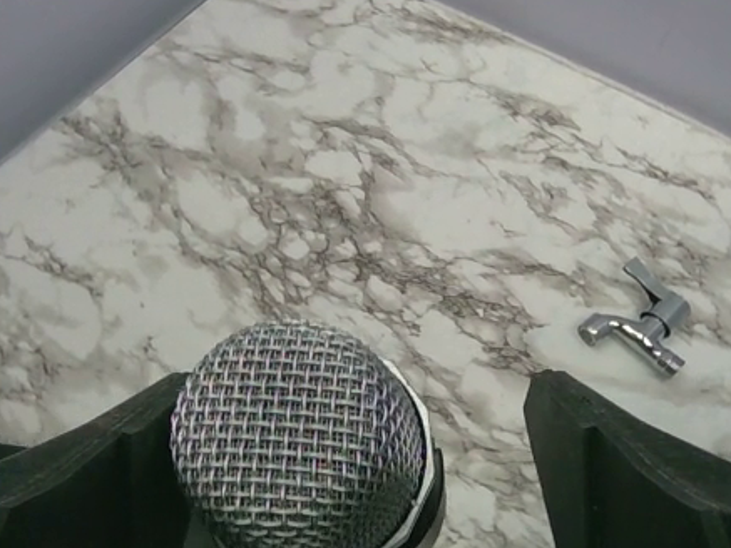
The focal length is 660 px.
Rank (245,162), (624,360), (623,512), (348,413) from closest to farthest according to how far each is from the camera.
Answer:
1. (623,512)
2. (348,413)
3. (624,360)
4. (245,162)

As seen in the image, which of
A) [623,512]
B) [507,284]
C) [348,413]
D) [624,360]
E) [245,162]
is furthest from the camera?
[245,162]

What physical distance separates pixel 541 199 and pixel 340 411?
0.532m

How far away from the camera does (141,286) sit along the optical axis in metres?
0.578

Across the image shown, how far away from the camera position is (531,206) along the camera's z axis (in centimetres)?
60.8

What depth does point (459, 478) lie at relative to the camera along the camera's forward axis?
48.5 cm

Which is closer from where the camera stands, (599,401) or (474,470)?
(599,401)

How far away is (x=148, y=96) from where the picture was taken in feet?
2.266

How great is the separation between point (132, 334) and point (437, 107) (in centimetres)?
36.6

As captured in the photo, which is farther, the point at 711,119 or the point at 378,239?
the point at 711,119

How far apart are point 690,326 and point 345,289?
0.967 feet

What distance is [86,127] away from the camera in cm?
67.2

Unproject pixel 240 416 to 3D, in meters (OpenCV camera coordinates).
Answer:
(-0.022, 0.025, 0.116)

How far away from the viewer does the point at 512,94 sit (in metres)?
0.679

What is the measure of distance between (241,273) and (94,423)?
1.558 ft

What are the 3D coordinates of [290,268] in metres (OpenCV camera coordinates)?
(-0.066, -0.005, 0.582)

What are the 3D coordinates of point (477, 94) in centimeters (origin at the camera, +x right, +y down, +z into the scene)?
(11.6, -18.5, 68.0)

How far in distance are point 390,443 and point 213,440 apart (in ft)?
0.102

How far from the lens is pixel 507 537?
46.3 cm

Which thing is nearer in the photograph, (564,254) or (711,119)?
(564,254)

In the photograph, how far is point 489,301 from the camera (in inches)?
22.02

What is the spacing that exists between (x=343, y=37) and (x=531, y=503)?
0.518m

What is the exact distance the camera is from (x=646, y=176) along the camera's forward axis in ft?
2.041
